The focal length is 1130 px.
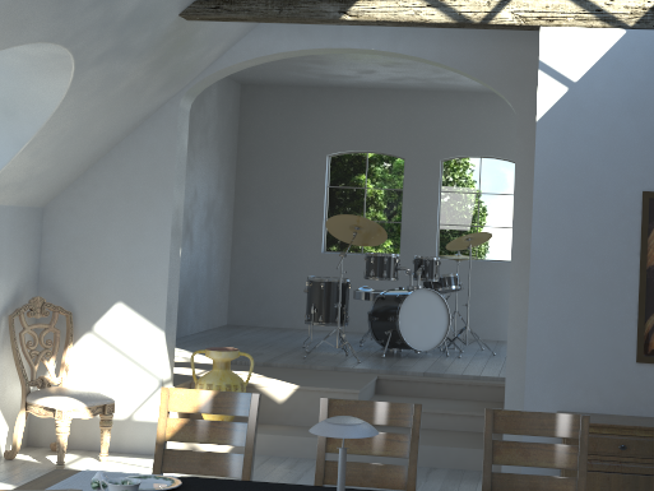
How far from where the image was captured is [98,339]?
8.85 meters

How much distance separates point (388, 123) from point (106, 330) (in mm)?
5731

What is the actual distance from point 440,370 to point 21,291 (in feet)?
12.4

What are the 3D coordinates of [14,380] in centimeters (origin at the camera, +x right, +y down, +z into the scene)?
(-228, 98, 867)

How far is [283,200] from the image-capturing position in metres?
13.9

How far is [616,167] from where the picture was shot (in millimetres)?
6829

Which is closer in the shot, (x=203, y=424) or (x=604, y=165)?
(x=203, y=424)

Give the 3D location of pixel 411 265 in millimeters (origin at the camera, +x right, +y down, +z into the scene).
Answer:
(1011, 243, 13554)

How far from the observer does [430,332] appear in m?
11.3

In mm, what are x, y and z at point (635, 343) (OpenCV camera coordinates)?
(1883, 603, 6821)

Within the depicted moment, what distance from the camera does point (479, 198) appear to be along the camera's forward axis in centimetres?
1349

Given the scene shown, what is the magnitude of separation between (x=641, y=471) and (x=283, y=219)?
790cm

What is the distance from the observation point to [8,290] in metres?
8.46

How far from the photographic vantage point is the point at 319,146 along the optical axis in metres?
13.8

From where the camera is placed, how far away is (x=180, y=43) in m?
7.86

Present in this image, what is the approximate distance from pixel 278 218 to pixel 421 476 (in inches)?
239

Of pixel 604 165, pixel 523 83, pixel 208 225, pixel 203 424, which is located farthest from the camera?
pixel 208 225

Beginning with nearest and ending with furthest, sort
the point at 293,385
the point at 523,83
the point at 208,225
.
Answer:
the point at 523,83 → the point at 293,385 → the point at 208,225

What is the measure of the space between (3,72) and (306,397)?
361 cm

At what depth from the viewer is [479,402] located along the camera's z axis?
9803 mm

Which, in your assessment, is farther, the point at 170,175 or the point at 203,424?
the point at 170,175

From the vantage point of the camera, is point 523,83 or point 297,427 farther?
point 297,427

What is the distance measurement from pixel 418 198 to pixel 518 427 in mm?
8599
